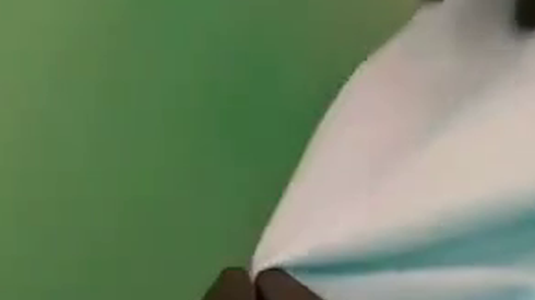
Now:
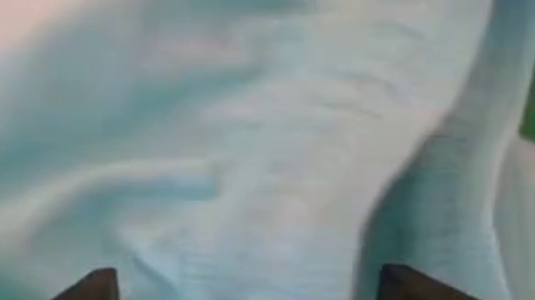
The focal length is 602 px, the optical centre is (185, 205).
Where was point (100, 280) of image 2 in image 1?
on the gripper
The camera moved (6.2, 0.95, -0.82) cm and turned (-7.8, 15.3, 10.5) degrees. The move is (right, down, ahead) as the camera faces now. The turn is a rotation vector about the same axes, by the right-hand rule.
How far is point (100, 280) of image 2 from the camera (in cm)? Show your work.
Match in image 1: it moves with the camera, so can't triangulate
Estimated depth: about 9.8 cm
